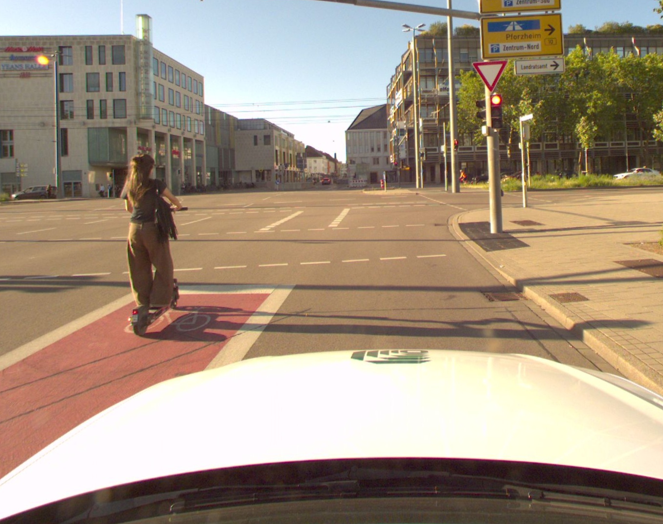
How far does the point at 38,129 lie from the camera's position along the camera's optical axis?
6321 centimetres

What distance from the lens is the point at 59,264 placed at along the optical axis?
9008 millimetres

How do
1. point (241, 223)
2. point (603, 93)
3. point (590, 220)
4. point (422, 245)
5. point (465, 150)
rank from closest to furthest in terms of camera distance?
point (422, 245) → point (590, 220) → point (241, 223) → point (603, 93) → point (465, 150)

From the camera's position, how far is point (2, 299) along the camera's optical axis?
21.9ft

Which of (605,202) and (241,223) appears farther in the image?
(605,202)

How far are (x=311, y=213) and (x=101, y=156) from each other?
54.9 m

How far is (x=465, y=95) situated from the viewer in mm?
52832

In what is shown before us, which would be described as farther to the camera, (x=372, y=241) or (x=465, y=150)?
(x=465, y=150)

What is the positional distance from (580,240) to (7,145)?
7344 centimetres

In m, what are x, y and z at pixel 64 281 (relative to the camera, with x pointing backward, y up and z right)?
(-7.54, -0.22, -3.81)

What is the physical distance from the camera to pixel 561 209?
50.6 ft

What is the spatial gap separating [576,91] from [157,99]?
2274 inches

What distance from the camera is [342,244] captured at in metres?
10.1

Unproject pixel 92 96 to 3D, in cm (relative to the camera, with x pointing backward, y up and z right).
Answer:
(-6223, 2136, -3064)

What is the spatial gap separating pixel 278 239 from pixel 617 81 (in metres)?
63.8

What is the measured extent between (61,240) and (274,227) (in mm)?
5161

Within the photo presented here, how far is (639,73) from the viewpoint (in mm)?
49236

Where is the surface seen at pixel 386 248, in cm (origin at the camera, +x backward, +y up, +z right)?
(-940, 26, 114)

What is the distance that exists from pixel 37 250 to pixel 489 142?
62132 mm

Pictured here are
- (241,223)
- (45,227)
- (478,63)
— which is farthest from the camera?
(45,227)

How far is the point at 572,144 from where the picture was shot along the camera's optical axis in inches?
2482

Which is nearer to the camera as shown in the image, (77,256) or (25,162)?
(77,256)

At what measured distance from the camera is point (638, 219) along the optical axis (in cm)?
1165
